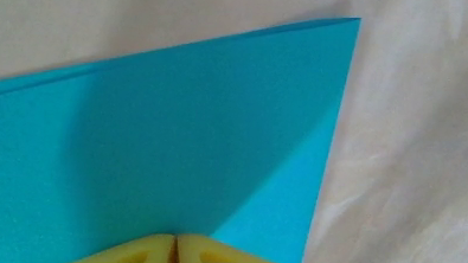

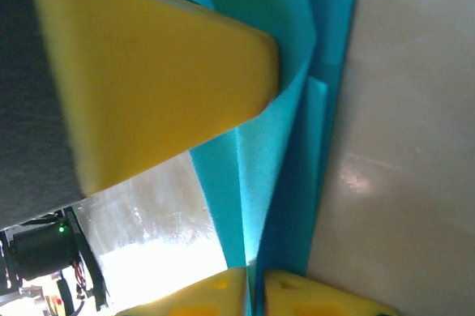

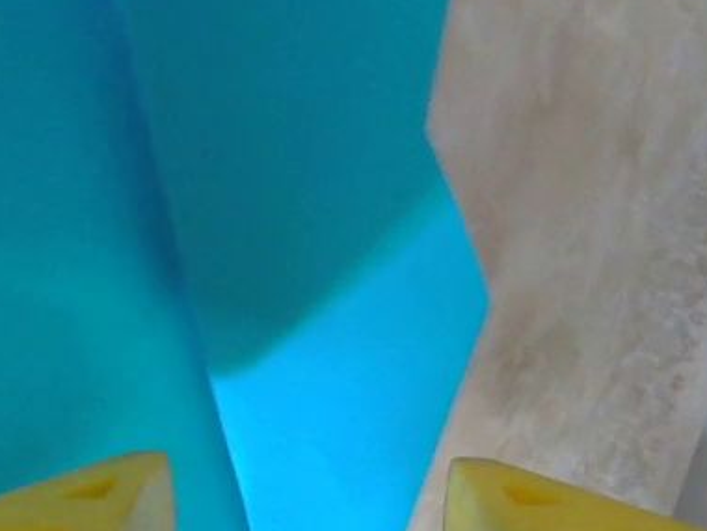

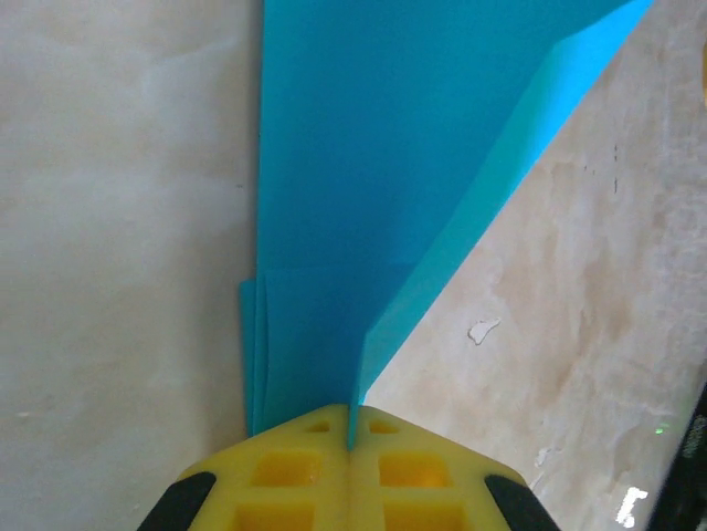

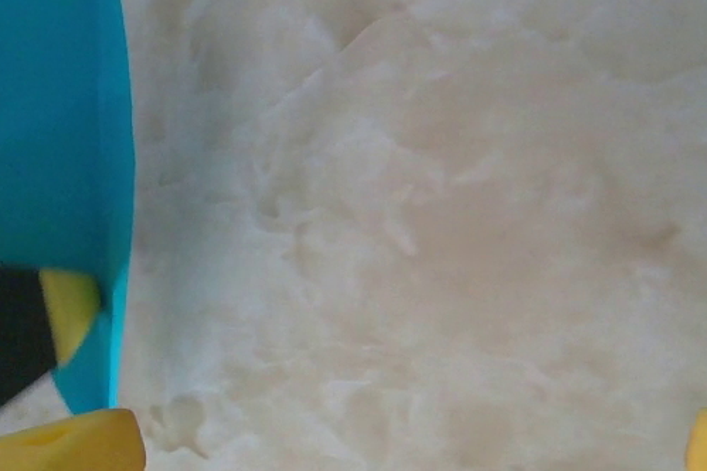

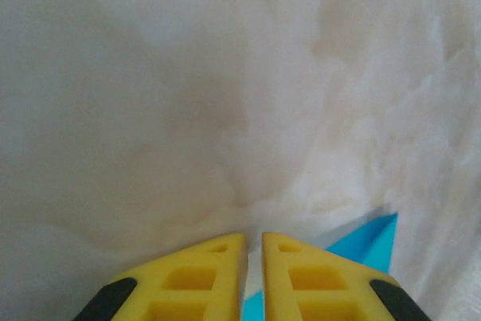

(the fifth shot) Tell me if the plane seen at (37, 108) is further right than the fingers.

No.

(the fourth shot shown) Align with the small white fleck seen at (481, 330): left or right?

right

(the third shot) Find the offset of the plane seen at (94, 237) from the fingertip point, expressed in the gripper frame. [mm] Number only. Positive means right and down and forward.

-28, -29, 14

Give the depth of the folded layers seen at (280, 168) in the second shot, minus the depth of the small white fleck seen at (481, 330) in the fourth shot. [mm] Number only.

-57

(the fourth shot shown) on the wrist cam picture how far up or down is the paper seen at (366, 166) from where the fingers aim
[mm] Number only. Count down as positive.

-52

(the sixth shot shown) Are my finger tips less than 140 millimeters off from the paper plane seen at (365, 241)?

Yes.

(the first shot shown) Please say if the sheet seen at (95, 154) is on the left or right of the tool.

left

